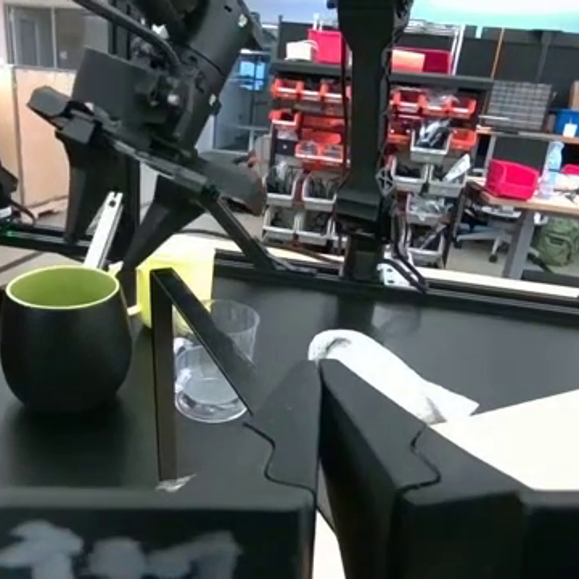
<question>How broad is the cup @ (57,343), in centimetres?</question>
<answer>9.8 cm.</answer>
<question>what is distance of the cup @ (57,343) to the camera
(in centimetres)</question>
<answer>39.0 cm.</answer>
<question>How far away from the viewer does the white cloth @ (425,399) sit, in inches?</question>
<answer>16.7 in.</answer>
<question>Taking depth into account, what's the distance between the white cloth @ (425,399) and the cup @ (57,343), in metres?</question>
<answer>0.293 m.</answer>
